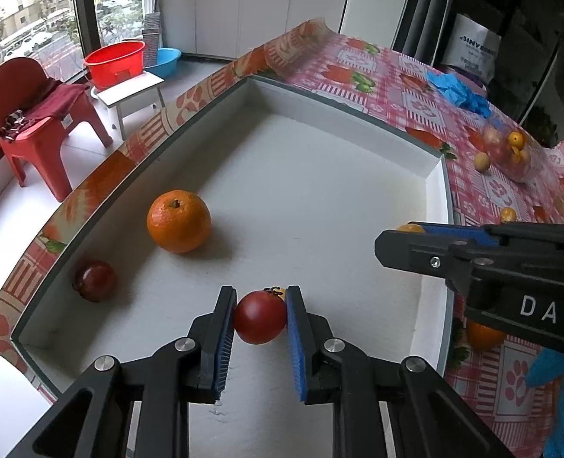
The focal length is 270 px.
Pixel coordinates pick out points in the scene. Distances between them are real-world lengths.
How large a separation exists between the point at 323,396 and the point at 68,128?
1.088 metres

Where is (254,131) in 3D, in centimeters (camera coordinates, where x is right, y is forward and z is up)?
(-2.5, 23.5, 9.0)

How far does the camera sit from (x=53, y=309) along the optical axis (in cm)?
10.5

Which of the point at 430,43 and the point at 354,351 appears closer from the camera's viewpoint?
the point at 354,351

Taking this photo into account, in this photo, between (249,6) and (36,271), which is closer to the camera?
(36,271)

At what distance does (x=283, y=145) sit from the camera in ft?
0.758

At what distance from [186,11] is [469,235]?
6.026ft

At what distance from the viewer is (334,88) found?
0.330m

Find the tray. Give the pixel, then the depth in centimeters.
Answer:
(438, 207), 19.7 centimeters

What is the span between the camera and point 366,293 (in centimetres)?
16.5

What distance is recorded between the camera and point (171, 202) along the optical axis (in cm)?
13.8

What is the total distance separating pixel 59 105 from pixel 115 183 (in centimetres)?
92.1

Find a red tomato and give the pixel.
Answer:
(259, 317)

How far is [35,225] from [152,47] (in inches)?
45.90

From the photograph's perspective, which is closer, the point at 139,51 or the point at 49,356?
the point at 49,356

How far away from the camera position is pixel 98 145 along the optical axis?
3.178 feet

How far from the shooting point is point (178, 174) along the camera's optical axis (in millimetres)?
190

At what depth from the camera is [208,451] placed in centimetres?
9.8

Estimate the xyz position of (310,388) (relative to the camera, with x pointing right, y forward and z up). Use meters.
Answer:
(0.009, 0.067, -0.046)
